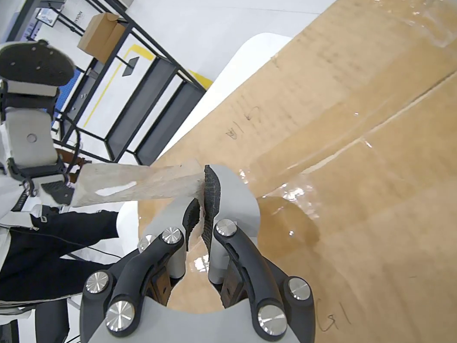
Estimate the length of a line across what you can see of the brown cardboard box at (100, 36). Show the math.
Physical size ≈ 22.3 cm
Edges: (90, 54), (114, 14)
Apparent size = √((114 − 90)² + (54 − 14)²) = 47 px
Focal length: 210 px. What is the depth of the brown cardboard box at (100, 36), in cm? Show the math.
Depth = focal length × physical size ÷ apparent size = 210 × 22.3 ÷ 47 = 99.6 cm
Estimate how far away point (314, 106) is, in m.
0.15
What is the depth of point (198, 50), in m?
1.68
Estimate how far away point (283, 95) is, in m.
0.17
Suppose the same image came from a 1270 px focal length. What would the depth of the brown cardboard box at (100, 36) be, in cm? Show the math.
Depth = focal length × physical size ÷ apparent size = 1270 × 22.3 ÷ 47 = 602.6 cm
